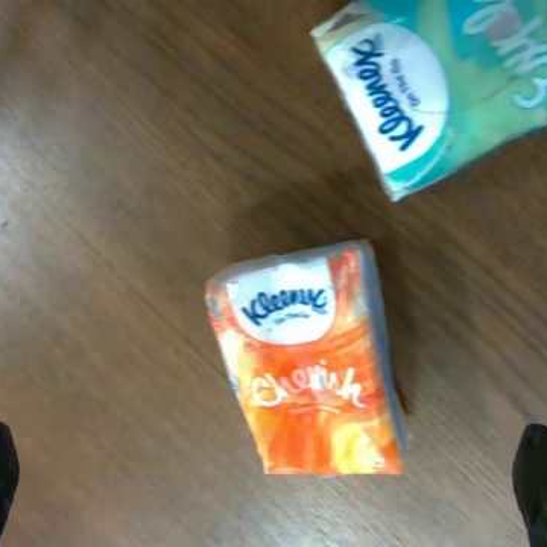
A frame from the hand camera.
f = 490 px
The green packet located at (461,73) within 4 centimeters of the fingers' ends?
=> no
